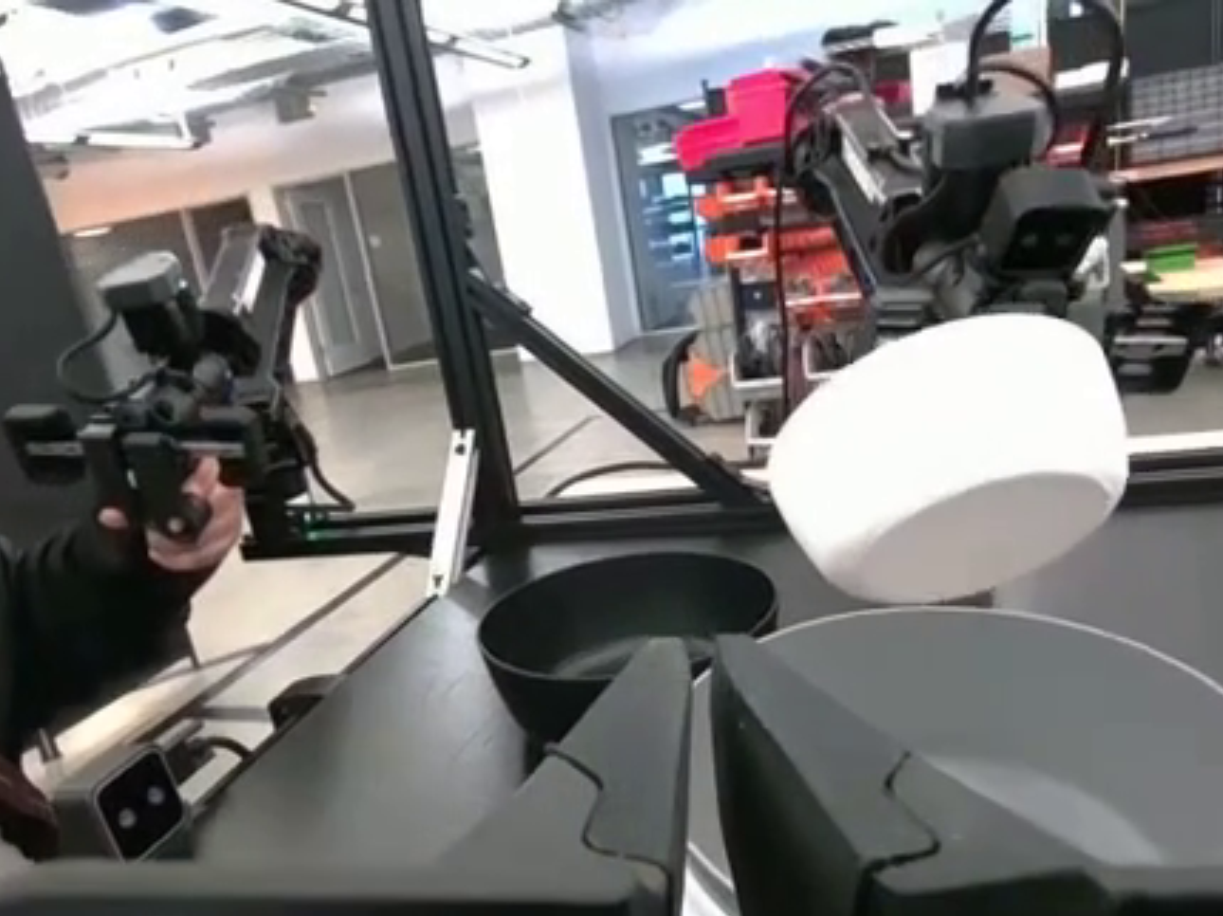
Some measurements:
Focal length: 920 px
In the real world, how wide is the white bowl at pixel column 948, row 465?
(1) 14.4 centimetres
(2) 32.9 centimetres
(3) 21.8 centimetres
(1) 14.4 centimetres
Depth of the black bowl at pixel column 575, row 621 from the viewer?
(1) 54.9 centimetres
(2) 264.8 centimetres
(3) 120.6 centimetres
(1) 54.9 centimetres
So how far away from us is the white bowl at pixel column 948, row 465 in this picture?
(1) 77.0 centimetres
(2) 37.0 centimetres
(2) 37.0 centimetres
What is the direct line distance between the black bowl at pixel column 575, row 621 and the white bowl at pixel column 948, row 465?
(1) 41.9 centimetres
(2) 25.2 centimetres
(2) 25.2 centimetres
